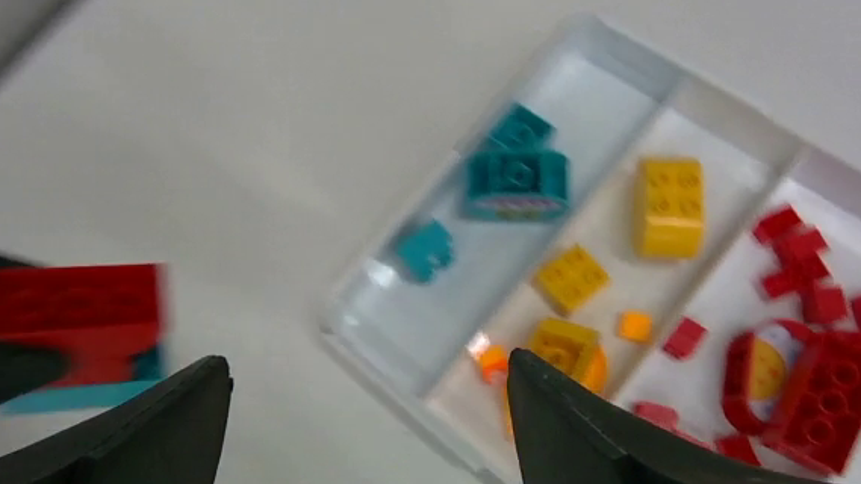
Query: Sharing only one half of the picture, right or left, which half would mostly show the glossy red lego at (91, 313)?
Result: left
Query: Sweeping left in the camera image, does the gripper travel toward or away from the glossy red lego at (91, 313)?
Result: toward
